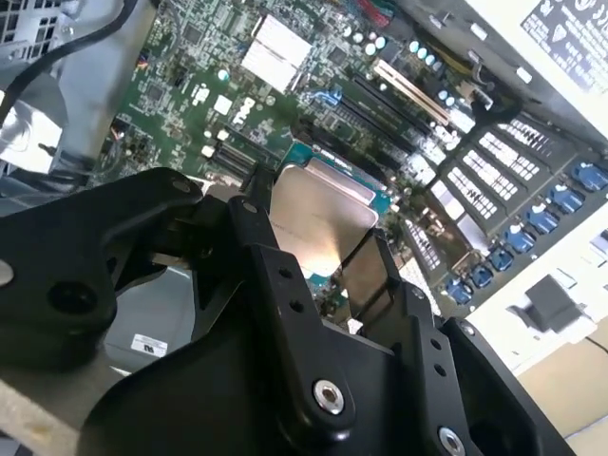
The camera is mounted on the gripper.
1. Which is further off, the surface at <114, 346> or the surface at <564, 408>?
surface at <564, 408>
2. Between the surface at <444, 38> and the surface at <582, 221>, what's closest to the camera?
surface at <582, 221>
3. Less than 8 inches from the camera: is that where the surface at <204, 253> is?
Yes
